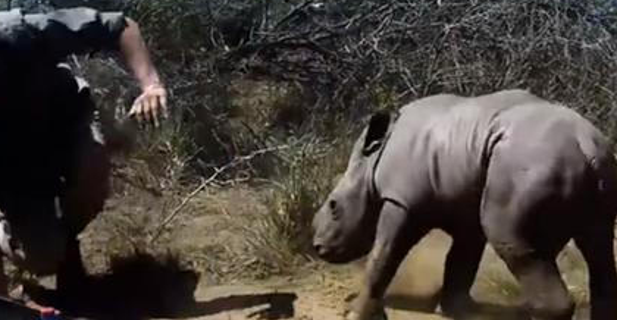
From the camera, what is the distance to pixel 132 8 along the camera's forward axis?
899 cm

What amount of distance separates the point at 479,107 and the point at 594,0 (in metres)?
6.51

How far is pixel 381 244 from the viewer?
15.1ft

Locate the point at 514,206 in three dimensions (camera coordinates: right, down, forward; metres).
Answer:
(0.72, 0.16, 3.97)

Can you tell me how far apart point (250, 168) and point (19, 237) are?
8.32ft

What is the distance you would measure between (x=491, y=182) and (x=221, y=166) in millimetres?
4026

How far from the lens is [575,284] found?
17.5ft

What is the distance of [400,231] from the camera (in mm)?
4551

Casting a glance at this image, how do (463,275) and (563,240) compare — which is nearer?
(563,240)

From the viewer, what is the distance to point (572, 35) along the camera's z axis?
30.4 feet

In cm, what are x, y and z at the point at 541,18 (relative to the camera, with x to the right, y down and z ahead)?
(187, -114, 913)

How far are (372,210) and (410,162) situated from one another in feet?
1.35

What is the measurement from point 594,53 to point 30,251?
572cm

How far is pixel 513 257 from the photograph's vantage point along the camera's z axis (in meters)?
4.02

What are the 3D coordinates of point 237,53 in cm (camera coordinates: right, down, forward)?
(-55, -83, 881)

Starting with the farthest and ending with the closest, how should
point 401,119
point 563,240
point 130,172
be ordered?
point 130,172 > point 401,119 > point 563,240

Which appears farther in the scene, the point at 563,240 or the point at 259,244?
the point at 259,244

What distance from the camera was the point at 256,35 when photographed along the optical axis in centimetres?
889

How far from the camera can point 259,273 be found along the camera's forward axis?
5.68m

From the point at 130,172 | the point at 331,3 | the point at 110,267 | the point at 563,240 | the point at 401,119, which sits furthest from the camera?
the point at 331,3

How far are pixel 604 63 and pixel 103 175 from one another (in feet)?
18.1

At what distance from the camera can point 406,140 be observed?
4592 millimetres

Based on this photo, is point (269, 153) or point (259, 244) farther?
point (269, 153)
